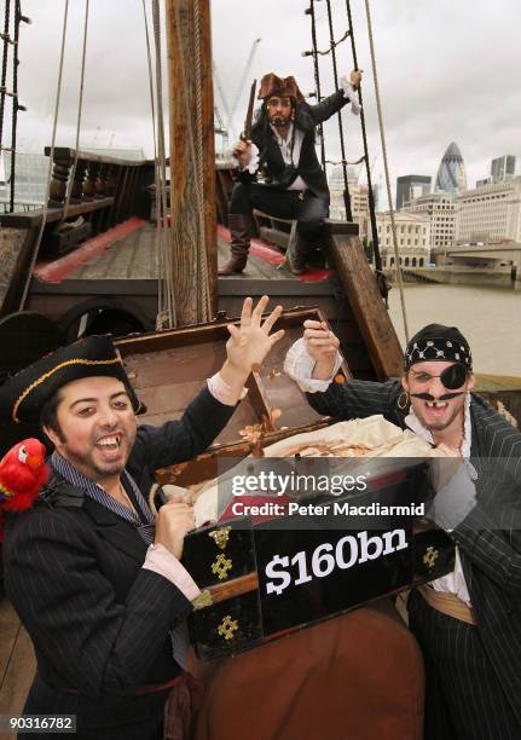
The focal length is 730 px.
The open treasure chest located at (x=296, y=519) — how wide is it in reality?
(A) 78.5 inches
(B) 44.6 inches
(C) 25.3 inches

(C)

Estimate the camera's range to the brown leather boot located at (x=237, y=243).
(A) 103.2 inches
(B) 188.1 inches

(B)

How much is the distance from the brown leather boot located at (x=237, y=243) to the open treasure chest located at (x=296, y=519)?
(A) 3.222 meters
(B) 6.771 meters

(A)

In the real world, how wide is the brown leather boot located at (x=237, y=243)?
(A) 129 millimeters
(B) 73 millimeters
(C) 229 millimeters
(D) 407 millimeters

(A)

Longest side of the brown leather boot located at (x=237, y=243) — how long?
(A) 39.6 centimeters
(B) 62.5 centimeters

(A)

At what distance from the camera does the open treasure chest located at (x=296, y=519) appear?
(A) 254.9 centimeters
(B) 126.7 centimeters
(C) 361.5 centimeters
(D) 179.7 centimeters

(D)

